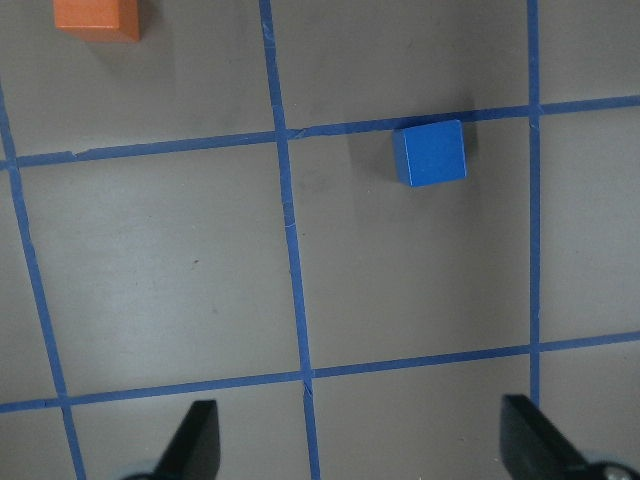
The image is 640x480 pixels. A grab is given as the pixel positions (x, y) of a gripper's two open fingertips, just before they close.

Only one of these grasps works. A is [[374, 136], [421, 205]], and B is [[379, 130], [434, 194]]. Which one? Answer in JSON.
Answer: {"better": "B", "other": "slips"}

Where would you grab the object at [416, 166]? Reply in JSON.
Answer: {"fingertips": [[380, 136], [468, 166]]}

